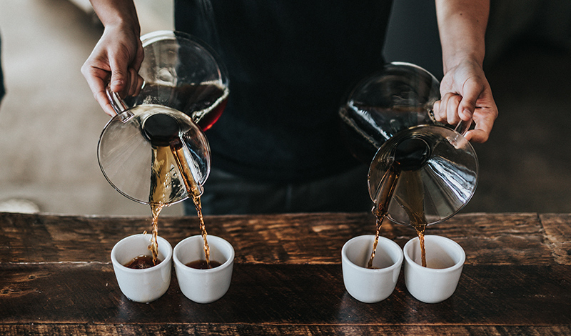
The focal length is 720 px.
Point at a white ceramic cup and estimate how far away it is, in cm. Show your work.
Pixel: (144, 277)
Opposite edges: (132, 235), (152, 300)
Span in the image = √((152 − 132)² + (300 − 235)²) = 68 px
Real span ≈ 7.8 cm
Depth = focal length × real span / span in the image = 720 × 7.8 / 68 = 82.6 cm
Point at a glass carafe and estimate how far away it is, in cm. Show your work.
Pixel: (165, 122)
Opposite edges: (138, 201), (193, 38)
Span in the image = √((193 − 138)² + (201 − 38)²) = 172 px
Real span ≈ 19.7 cm
Depth = focal length × real span / span in the image = 720 × 19.7 / 172 = 82.5 cm
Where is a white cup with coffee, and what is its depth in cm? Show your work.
Pixel: (435, 268)
Opposite edges: (423, 302), (442, 236)
Span in the image = √((442 − 423)² + (302 − 236)²) = 69 px
Real span ≈ 7.9 cm
Depth = focal length × real span / span in the image = 720 × 7.9 / 69 = 82.4 cm
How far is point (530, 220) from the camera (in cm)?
98.4
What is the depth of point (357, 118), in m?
0.886
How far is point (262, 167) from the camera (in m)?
1.094
